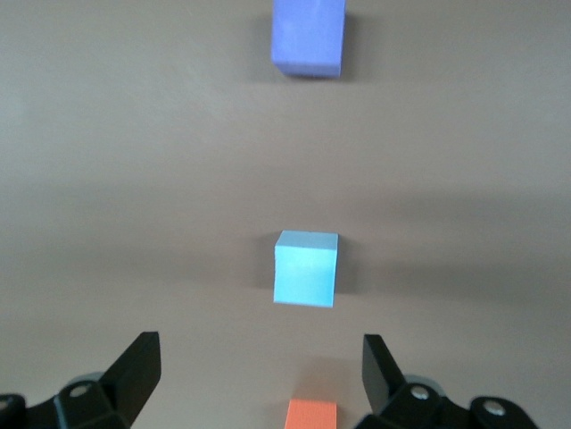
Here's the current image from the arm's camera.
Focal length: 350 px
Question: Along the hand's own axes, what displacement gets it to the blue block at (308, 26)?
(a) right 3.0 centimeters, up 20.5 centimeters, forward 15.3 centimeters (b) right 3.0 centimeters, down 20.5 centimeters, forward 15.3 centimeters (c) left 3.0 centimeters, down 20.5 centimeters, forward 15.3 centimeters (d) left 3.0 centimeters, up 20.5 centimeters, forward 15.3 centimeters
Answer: a

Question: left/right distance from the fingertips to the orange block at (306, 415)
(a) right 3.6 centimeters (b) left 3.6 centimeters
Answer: a

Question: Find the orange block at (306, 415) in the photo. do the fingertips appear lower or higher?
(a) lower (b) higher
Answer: b

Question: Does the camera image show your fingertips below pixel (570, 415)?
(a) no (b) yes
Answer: a

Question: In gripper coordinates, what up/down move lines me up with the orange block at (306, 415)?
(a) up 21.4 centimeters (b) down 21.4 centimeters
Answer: b

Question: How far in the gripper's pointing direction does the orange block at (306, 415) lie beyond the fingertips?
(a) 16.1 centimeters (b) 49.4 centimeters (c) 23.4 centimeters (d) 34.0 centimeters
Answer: c

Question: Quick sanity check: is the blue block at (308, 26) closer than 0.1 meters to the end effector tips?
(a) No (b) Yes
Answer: a

